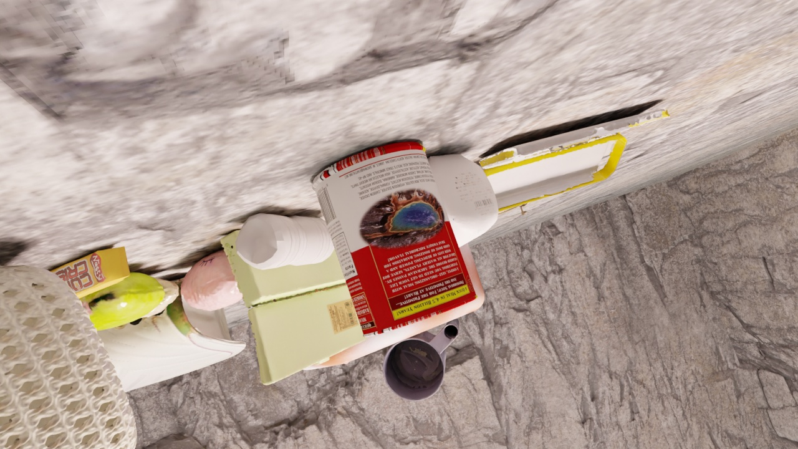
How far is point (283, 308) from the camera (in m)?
0.546
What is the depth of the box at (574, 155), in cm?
58.8
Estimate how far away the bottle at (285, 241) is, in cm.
50.5
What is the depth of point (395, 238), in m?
0.367
